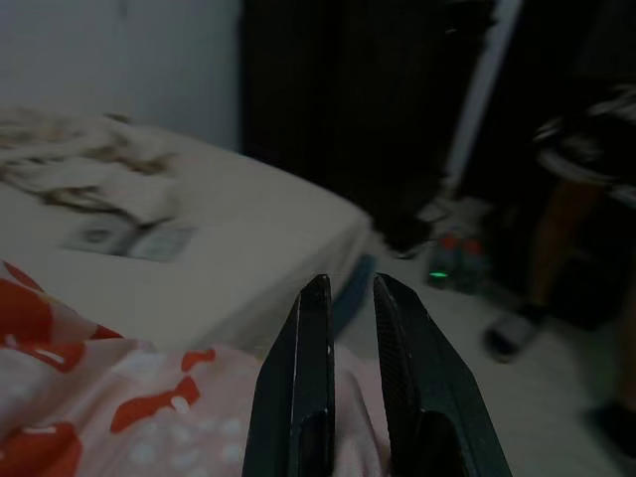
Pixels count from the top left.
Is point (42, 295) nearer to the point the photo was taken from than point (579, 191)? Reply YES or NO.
YES
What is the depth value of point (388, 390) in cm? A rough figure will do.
around 8 cm
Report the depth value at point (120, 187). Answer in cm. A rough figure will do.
around 81 cm
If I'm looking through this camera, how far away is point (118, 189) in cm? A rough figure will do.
around 81 cm
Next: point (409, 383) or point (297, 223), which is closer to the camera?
point (409, 383)
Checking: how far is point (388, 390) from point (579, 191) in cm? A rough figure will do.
around 117 cm
